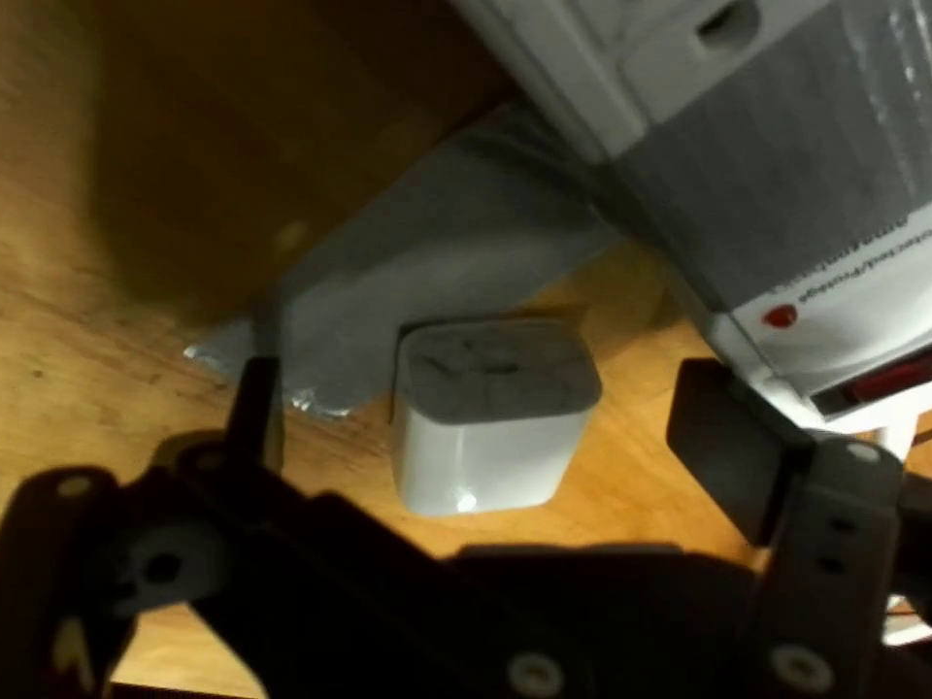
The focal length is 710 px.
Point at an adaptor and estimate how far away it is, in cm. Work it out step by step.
Pixel: (484, 446)
Edge pixels: (393, 420), (591, 412)
Size in pixels = sqrt((591 - 393)**2 + (420 - 412)**2) = 198 px
Actual size ~ 4.4 cm
Depth = focal length * actual size / size in pixels = 710 * 4.4 / 198 = 15.8 cm
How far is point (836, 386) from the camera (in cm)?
14.5
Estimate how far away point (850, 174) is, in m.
0.107
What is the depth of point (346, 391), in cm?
18.4
